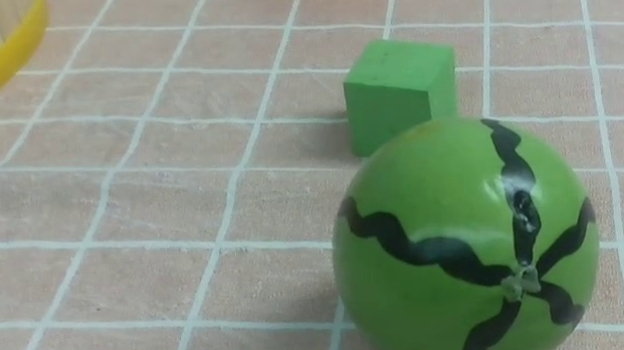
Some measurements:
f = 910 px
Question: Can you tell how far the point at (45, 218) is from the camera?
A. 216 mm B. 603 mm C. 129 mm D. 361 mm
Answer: D

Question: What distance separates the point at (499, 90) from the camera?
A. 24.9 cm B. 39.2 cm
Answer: B

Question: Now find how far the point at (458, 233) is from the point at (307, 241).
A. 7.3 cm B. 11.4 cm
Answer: B

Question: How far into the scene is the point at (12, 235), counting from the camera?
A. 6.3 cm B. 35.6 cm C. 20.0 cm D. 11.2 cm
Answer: B

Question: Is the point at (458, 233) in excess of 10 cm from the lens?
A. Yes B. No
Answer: A

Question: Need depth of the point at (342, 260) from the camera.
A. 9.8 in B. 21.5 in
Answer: A

